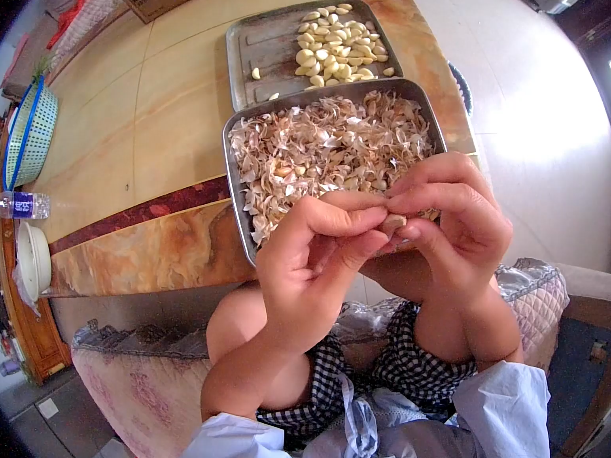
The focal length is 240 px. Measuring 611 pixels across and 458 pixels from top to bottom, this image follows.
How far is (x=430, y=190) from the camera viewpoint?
10.3cm

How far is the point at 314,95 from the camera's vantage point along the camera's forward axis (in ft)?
0.87

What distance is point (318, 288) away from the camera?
12.7 centimetres

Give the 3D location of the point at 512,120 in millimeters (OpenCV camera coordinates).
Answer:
(869, -463, 674)

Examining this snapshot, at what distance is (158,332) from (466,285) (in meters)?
0.77

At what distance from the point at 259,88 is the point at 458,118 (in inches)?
11.48

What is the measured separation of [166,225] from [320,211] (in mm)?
296

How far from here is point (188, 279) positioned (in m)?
0.32

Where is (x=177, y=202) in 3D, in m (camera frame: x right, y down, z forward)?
(-0.186, -0.037, 0.315)

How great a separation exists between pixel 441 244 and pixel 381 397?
0.35 meters

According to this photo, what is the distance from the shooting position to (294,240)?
0.378 ft

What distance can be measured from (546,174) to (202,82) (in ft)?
4.22

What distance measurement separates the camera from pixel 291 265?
0.12 meters

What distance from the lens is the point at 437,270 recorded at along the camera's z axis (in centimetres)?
12.4

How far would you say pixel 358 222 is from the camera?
0.11m

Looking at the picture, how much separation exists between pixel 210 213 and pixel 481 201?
12.04 inches

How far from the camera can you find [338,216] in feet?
0.36

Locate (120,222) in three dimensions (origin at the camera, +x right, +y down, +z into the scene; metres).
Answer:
(-0.313, -0.009, 0.322)
